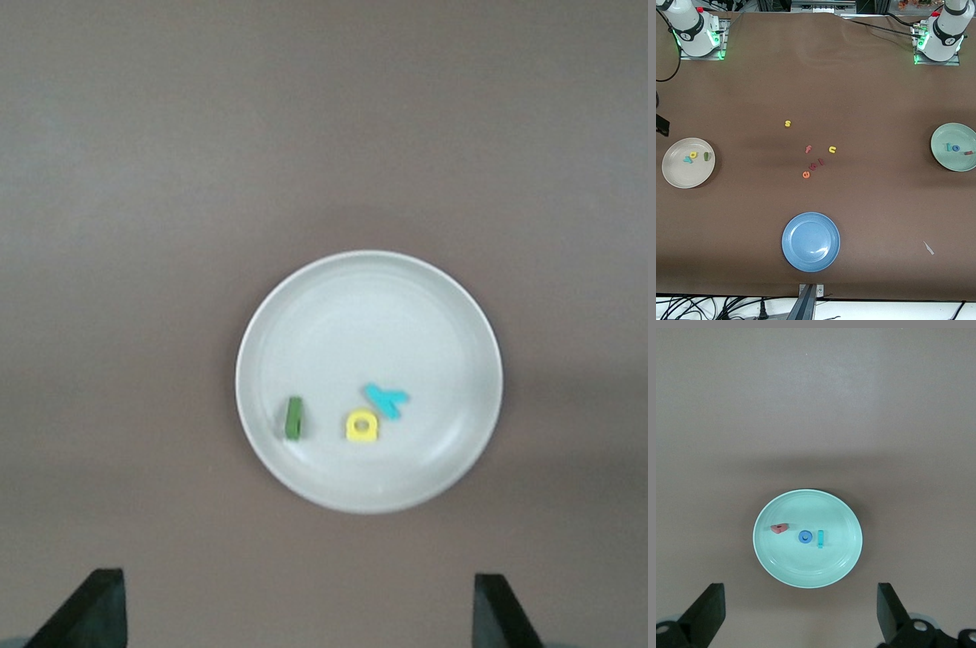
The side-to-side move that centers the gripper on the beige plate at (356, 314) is 2 centimeters right.
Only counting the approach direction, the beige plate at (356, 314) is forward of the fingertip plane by 29 centimeters.
